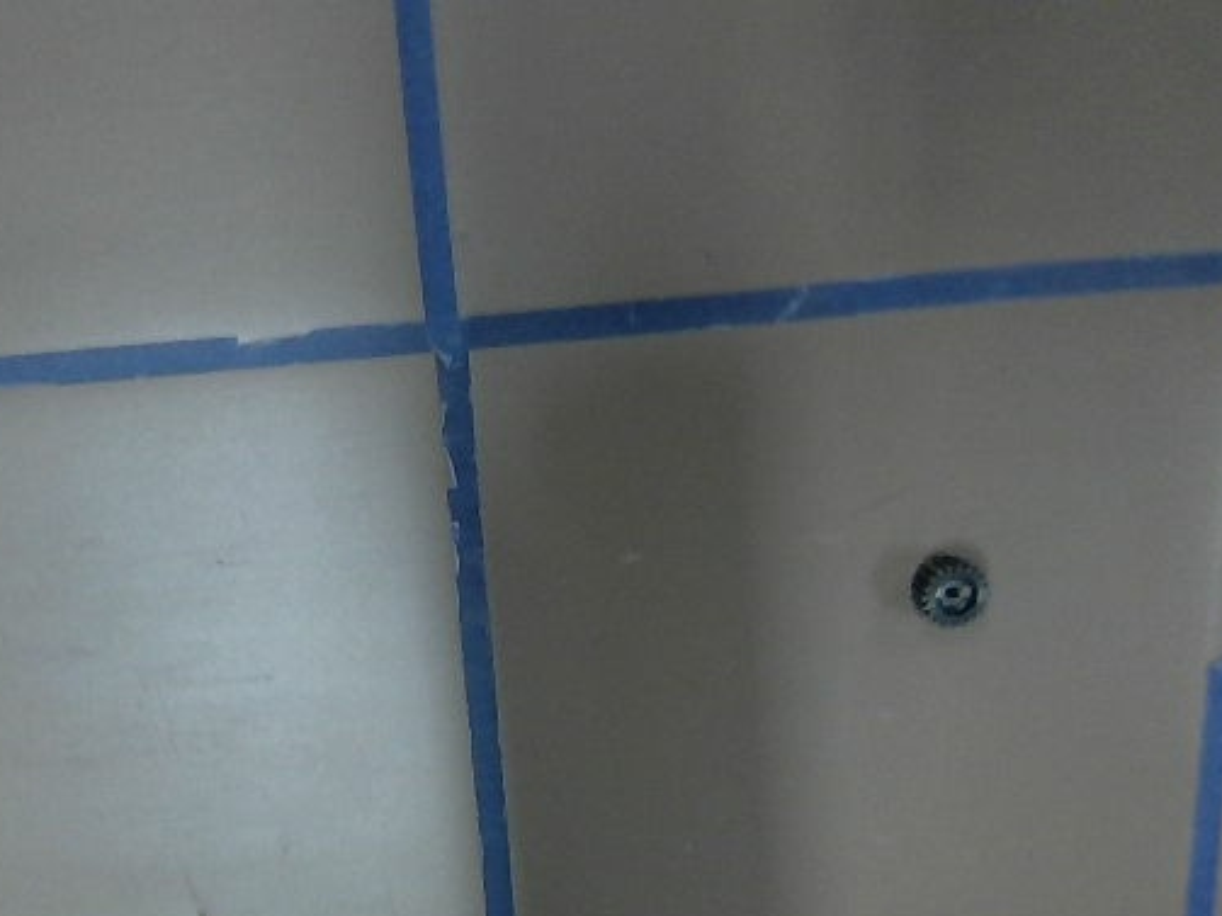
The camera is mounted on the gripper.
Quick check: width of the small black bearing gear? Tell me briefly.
22 millimeters
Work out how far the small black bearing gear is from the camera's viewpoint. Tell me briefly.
Estimated at 352 millimeters.
